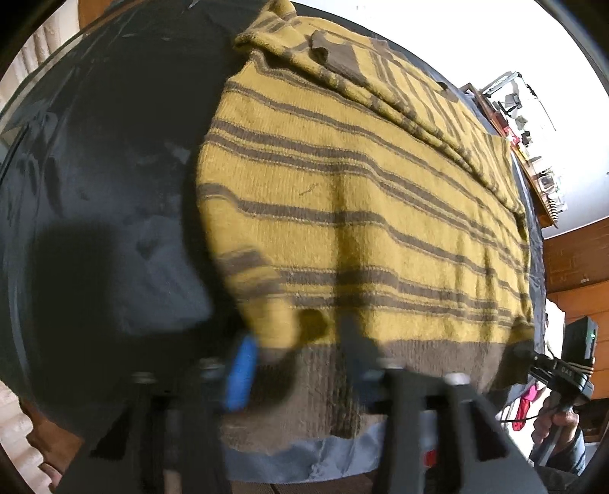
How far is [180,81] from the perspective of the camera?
0.133 meters

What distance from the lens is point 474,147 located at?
0.266 m

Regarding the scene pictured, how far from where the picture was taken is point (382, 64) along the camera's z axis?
0.229 m

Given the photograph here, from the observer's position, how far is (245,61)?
0.521ft

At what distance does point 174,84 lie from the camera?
5.16 inches

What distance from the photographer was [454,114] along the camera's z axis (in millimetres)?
274

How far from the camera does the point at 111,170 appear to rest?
0.349 feet

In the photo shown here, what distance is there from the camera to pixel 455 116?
0.272 meters

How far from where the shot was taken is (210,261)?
4.94 inches
